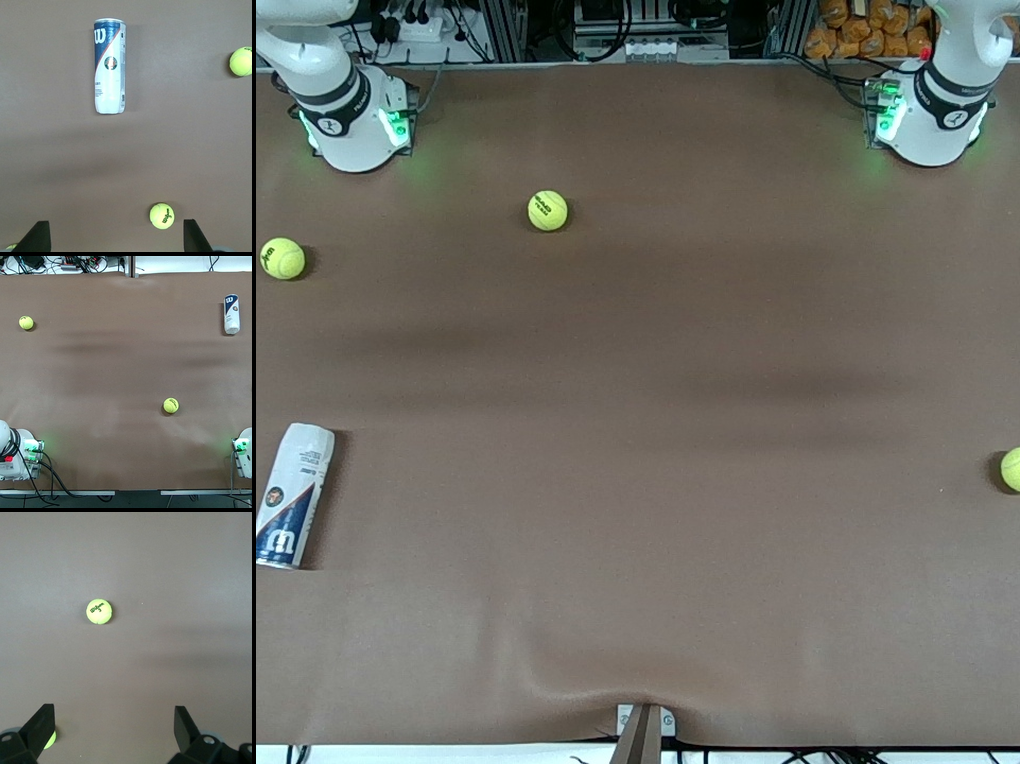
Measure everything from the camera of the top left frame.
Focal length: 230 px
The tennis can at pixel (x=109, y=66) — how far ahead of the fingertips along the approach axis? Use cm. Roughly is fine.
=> The forward offset of the tennis can at pixel (x=109, y=66) from the gripper's fingertips along the approach axis is 38 cm.
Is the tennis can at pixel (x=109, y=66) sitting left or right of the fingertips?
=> The tennis can at pixel (x=109, y=66) lies to the gripper's left.
